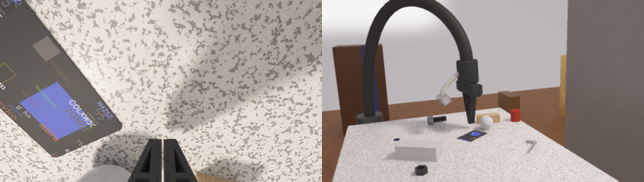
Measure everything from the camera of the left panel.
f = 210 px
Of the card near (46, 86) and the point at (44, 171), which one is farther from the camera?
The point at (44, 171).

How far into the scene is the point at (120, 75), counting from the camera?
Around 10.6 centimeters.

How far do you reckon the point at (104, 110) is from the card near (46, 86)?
Around 3.2 centimeters.

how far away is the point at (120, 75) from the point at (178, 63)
Around 3.0 centimeters.

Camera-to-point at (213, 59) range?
Around 10.1 centimeters.

